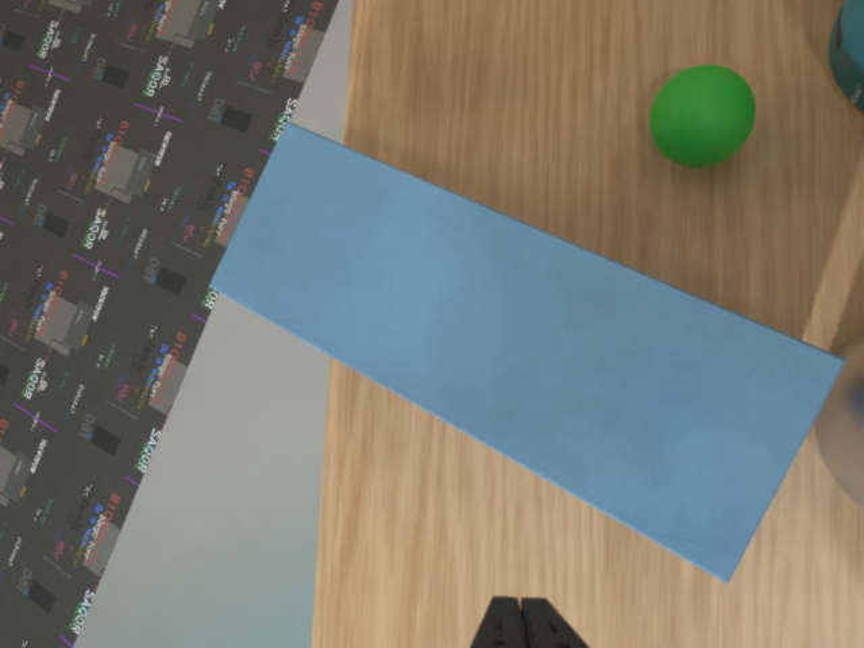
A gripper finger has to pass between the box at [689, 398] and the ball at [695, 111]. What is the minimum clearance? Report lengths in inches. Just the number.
2.2
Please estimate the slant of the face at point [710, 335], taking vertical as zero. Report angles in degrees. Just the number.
90
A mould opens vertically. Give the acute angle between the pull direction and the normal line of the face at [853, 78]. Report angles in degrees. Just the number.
90
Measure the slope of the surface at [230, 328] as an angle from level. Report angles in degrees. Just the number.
0
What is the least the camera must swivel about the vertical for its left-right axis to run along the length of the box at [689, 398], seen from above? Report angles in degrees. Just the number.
28
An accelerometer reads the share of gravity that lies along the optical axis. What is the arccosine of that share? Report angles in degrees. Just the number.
20
